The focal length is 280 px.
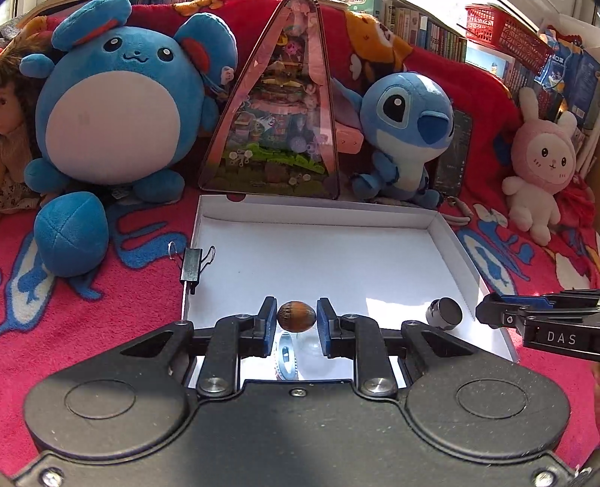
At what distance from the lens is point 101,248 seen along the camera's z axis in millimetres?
207

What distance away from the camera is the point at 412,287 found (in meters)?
0.281

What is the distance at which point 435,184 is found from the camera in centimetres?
44.1

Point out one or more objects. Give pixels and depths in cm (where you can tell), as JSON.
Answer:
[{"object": "white box", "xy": [431, 221], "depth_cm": 35.0}, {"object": "blue ring", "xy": [286, 358]}, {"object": "brown nut", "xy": [296, 317]}, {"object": "clear cap", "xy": [311, 343]}]

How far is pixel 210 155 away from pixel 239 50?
0.433 feet

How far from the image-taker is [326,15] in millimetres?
298

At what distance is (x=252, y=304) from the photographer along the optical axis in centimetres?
22.9

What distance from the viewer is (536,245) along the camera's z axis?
16.11 inches

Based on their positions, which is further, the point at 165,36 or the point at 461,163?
the point at 461,163

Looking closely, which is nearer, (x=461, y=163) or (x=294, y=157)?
(x=294, y=157)

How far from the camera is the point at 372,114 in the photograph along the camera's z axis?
31.7 centimetres

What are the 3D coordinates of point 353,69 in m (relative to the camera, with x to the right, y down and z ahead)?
(0.080, -0.241, 0.349)

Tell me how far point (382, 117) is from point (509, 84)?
1.213 ft

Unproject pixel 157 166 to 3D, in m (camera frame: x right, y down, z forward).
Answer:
(-0.151, -0.075, 0.268)

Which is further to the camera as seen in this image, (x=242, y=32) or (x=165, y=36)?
(x=242, y=32)

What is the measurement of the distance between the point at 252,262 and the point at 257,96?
0.178 metres

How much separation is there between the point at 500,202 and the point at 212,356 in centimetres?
60.1

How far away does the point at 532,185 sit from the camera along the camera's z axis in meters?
0.416
